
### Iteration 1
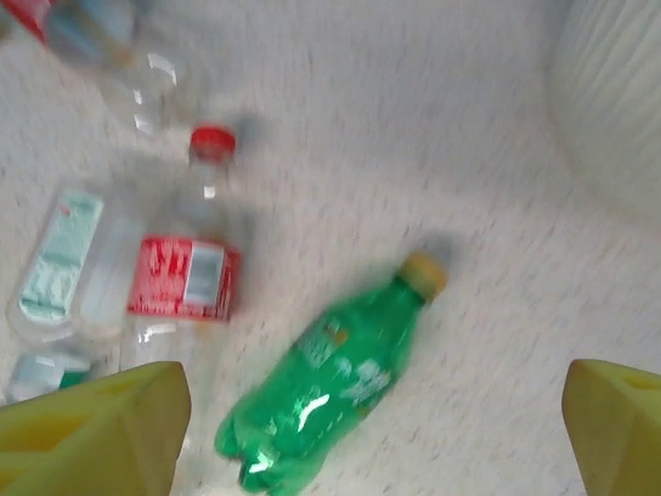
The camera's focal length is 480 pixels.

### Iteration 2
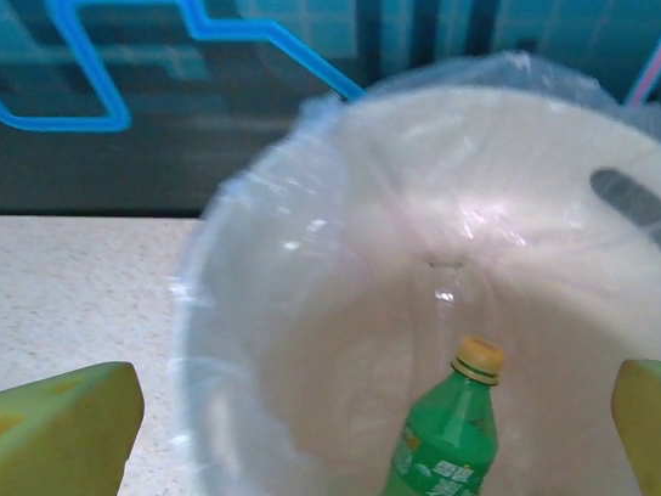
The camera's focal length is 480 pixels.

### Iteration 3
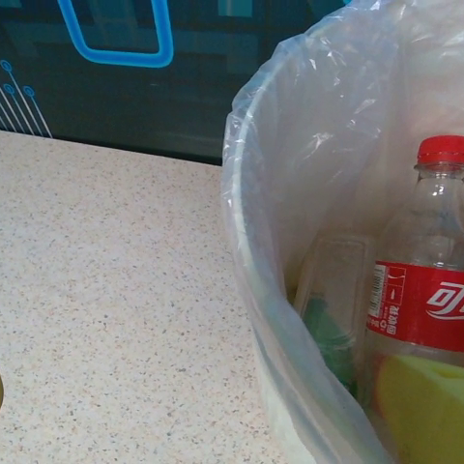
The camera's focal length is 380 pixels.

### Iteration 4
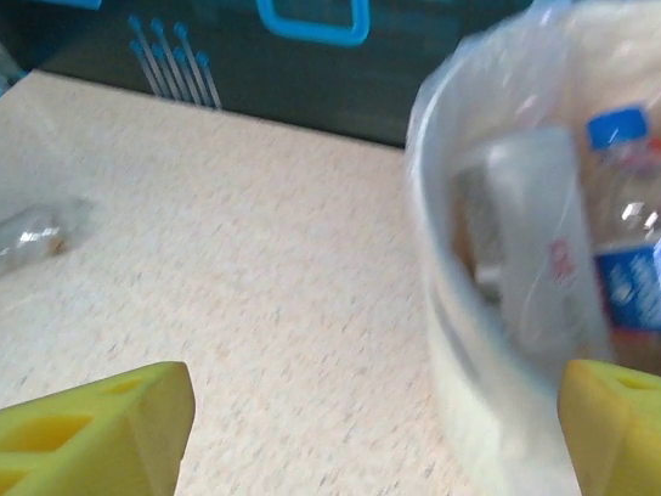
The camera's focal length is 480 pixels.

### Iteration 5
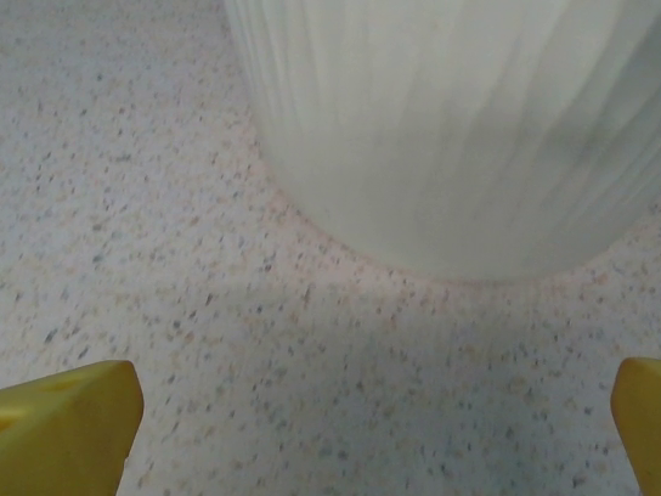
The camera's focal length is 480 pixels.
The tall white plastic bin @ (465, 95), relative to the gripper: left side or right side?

Right, as far as I can tell.

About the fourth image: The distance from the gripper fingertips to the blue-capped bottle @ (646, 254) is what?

It's 7.8 inches.

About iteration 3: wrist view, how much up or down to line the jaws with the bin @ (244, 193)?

Shift 1.0 inches up to line up.

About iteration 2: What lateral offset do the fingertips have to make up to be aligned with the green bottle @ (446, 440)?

My estimate is 1.8 inches right.

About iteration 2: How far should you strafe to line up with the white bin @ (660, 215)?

Estimate: 6.1 inches right.

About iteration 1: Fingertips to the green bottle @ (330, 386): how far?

I estimate 6.9 inches.

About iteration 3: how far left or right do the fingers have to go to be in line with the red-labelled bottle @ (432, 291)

It comes to 5.7 inches right.

